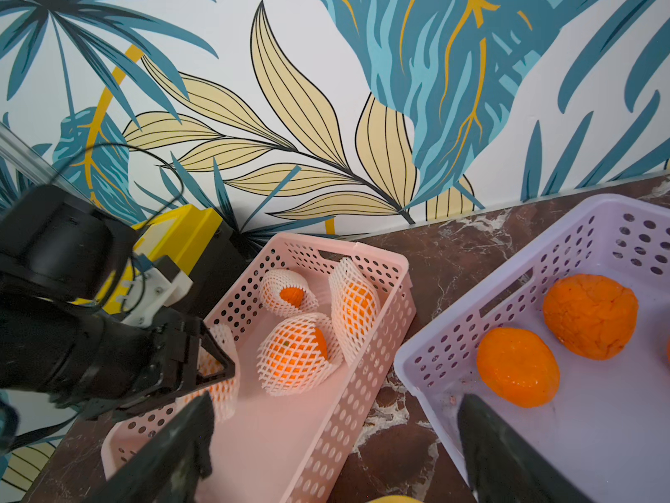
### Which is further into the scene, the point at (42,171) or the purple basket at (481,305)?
the point at (42,171)

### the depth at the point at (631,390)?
9.2 inches

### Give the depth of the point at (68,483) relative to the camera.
16.9 inches

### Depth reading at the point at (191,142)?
18.9 inches

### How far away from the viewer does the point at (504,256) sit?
14.4 inches

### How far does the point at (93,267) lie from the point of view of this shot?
7.8 inches

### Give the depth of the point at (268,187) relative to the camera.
20.2 inches

